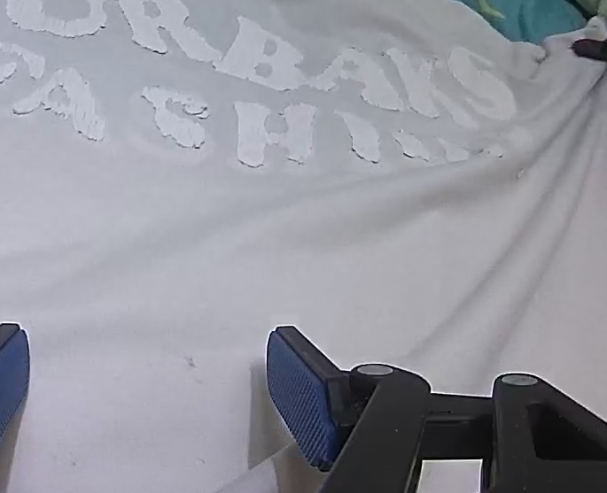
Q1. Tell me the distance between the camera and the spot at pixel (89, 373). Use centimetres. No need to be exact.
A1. 17 cm.

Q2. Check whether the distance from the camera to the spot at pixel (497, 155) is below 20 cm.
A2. No.

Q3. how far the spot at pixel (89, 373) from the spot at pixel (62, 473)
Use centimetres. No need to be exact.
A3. 3 cm.

